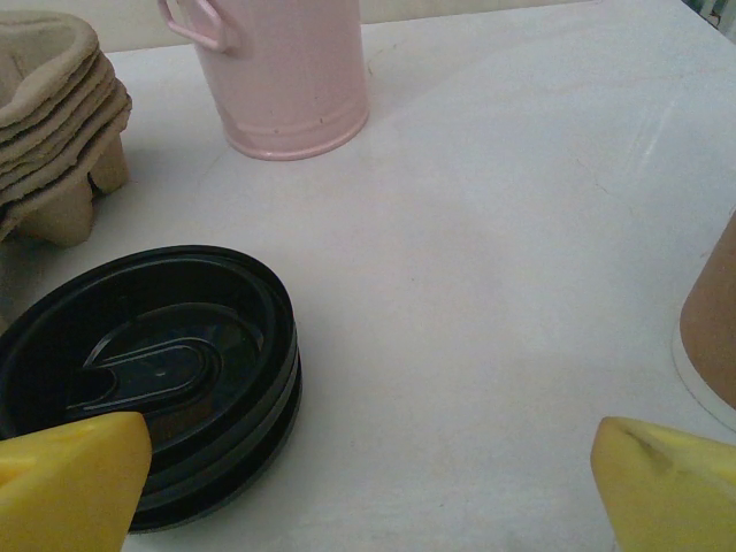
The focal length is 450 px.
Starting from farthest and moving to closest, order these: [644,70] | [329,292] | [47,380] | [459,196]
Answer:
[644,70] → [459,196] → [329,292] → [47,380]

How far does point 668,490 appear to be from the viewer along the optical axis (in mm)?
73

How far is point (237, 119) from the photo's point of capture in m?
0.245

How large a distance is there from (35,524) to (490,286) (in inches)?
6.45

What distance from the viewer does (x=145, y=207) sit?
0.243 meters

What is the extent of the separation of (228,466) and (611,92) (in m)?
0.293

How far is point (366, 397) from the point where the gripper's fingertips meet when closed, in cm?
7.1

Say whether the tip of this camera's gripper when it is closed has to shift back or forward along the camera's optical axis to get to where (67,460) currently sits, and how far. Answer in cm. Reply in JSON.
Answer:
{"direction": "back", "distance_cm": 2.3}

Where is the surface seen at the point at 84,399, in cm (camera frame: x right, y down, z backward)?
(-8.8, 3.9, -14.0)

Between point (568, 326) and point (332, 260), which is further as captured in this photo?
point (332, 260)

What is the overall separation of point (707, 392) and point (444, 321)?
0.298 feet

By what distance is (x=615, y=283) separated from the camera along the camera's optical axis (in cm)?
18.6

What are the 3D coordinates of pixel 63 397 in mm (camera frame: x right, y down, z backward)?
(-95, 38, -141)

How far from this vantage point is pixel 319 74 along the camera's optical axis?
8.90 inches

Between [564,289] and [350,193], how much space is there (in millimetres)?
113

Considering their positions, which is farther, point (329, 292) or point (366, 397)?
point (329, 292)

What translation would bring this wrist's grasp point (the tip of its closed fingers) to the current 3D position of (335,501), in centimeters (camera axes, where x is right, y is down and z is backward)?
(-1.1, 3.8, -4.9)

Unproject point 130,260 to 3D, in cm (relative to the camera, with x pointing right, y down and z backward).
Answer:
(-8.5, -0.6, -16.2)

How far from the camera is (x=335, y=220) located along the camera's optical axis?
22.4 centimetres

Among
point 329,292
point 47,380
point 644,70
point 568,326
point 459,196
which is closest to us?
point 47,380

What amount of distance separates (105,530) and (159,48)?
391 millimetres

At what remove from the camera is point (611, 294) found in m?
0.183

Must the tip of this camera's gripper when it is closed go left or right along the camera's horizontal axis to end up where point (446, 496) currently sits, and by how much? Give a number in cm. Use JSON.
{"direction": "right", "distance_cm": 2.4}

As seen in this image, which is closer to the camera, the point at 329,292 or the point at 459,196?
the point at 329,292

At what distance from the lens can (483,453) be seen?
0.148m

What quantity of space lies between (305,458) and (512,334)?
90 mm

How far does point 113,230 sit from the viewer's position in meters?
0.233
